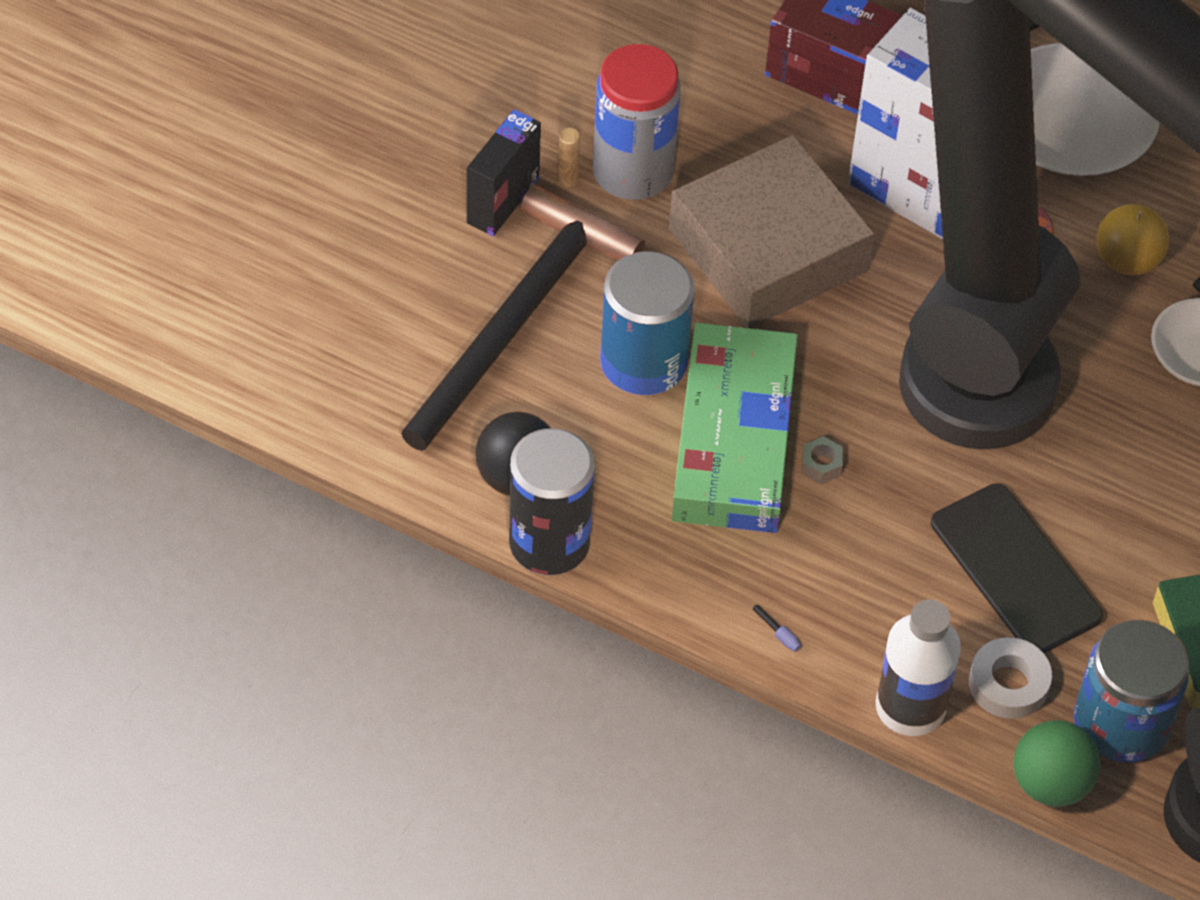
Please tell me the depth of the ball at (1056,763) as seen from the camera.
Answer: 2.58 m
If I'm looking through this camera, how far away is the jar at (636,121)?
Answer: 2.86 m
For pixel (181,844) and the bottle at (918,670), whose distance to the camera is larger?
Answer: pixel (181,844)
